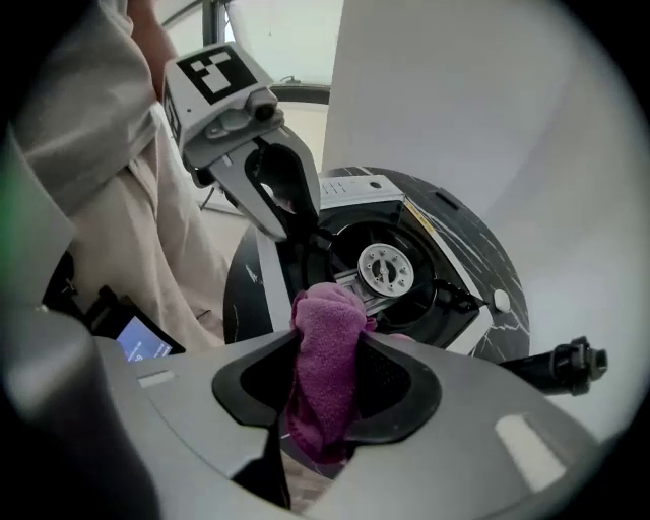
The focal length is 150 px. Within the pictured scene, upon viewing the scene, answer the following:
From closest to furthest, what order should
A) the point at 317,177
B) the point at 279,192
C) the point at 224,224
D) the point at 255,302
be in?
the point at 317,177 → the point at 279,192 → the point at 255,302 → the point at 224,224

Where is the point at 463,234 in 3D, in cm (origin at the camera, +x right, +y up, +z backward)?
(40.1, 6.8, -35.8)

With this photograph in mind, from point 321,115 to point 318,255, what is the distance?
1087 mm

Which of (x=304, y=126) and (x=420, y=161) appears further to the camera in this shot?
(x=304, y=126)

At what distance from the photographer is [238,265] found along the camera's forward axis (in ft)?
0.78

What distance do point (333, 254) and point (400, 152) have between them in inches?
30.14

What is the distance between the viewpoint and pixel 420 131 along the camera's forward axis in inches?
20.12

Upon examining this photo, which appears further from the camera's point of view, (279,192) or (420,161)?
(420,161)

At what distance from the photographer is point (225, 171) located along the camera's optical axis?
10.7 cm

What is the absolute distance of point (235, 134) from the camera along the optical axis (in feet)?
0.33

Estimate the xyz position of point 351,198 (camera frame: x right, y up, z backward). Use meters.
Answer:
(0.039, 0.091, -0.228)

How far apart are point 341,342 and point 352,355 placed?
0.01 m

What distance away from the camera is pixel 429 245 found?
0.20 meters

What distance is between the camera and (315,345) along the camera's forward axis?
0.08 m

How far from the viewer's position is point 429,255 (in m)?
0.17

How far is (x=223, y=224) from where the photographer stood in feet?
3.96

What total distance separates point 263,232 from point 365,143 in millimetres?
754

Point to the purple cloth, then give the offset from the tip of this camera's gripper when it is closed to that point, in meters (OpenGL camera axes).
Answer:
(328, 326), offset (0.008, 0.012, 0.020)
